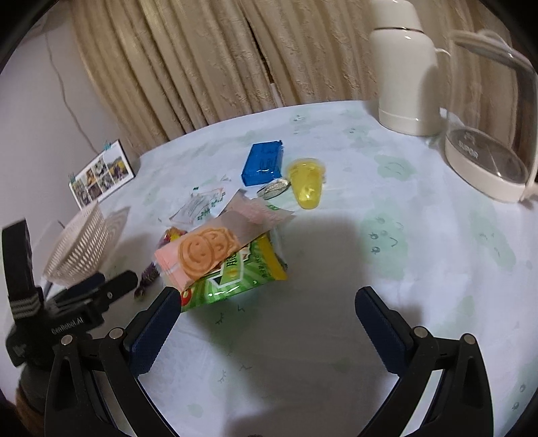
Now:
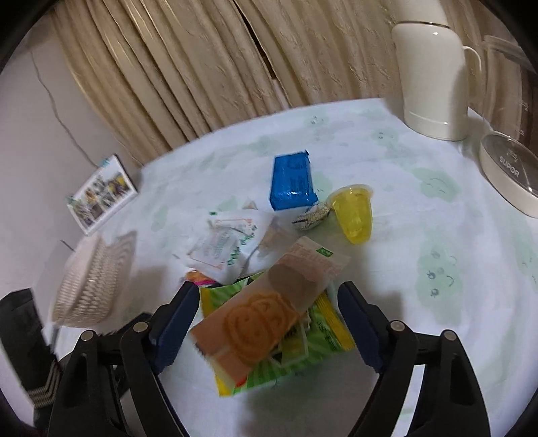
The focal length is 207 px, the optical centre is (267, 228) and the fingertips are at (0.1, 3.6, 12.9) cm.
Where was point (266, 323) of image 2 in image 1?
[211, 248]
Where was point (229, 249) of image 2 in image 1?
[201, 208]
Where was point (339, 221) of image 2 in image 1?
[293, 190]
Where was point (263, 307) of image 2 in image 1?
[212, 236]
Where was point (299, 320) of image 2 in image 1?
[239, 250]
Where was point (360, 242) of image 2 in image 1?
[311, 208]
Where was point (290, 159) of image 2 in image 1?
[264, 146]
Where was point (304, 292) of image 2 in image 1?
[246, 230]
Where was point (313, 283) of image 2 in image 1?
[256, 225]
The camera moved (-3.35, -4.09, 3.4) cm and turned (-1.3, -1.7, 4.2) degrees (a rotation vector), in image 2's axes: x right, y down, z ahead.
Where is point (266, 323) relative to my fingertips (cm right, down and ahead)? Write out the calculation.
In image 1: (211, 248)
Lens distortion: too large to triangulate
Depth ≈ 10.9 cm
Right of the camera ≈ -0.1 cm
Down from the camera ≈ 5.5 cm
From the fingertips = (right, down, depth) - fingertips = (-0.1, 5.5, 10.9) - (0.1, 3.6, 12.9) = (-0.2, 1.9, -2.0) cm
Is that point where the fingertips would close? maybe
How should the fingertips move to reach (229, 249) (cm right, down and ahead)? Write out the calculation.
In image 1: (201, 208)
Lens distortion: small
Corrected for the turn = (201, 208) rotated by (1.3, 1.7, -4.2) degrees = (206, 208)
Shift in y = 208 - 249 = -41 px
Pixels from centre = 208 - 228 = -20 px
Depth = (focal length * move down - pixels from centre * move ahead) / shift = (207 * (-4.09) - (-20) * 3.4) / (-41) = (-846.63 - (-68)) / (-41) = -778.63 / (-41) = 19.0 cm
Right of the camera = (x - centre x) * depth / focal length = (229 - 267) * 19.0 / 207 = -3.5 cm
Down from the camera = (y - centre y) * depth / focal length = (249 - 228) * 19.0 / 207 = 1.9 cm
From the fingertips = (right, down, depth) - fingertips = (-3.5, 1.9, 19.0) - (0.1, 3.6, 12.9) = (-3.6, -1.7, 6.1) cm
Is that point where the fingertips would close? no
